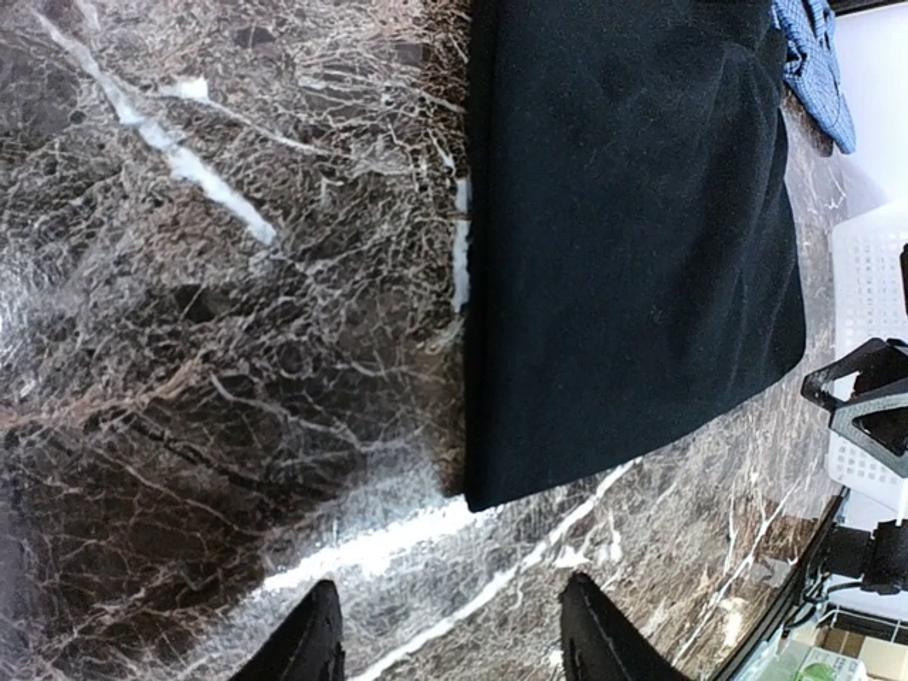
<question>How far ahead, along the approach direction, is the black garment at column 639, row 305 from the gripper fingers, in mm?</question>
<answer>roughly 90 millimeters</answer>
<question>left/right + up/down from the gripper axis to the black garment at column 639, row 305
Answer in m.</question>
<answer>right by 0.066 meters, then up by 0.033 meters</answer>
